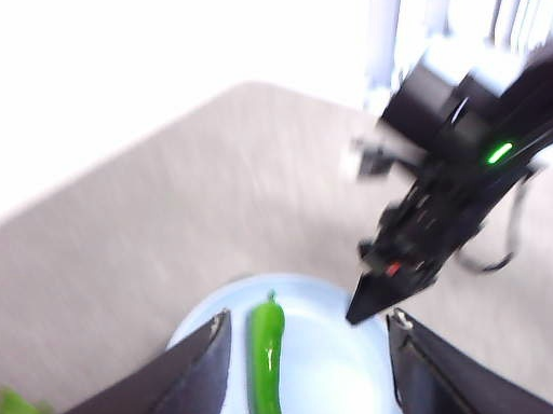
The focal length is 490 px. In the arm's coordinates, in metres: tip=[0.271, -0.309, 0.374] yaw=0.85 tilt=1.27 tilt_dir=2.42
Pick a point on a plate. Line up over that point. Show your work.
Plate: at (336, 389)
Spot straight below the gripper: below the picture
Error right in the picture: about 0.023 m
Error up in the picture: about 0.210 m
Picture right, in the arm's axes = (cos(yaw), sin(yaw)) = (cos(0.85), sin(0.85)) = (0.660, 0.751)
Picture up, in the arm's axes = (-sin(yaw), cos(yaw)) = (-0.751, 0.660)
Move = error right * picture right + error up * picture up = 0.023 * (0.660, 0.751) + 0.210 * (-0.751, 0.660) = (-0.143, 0.156) m
Target = tip + move = (0.271, -0.309) + (-0.143, 0.156) = (0.128, -0.153) m
Distance to move = sqrt((-0.143)^2 + 0.156^2) = 0.212 m
Already lined up (within 0.02 m)? 0.212 >= 0.02, so no
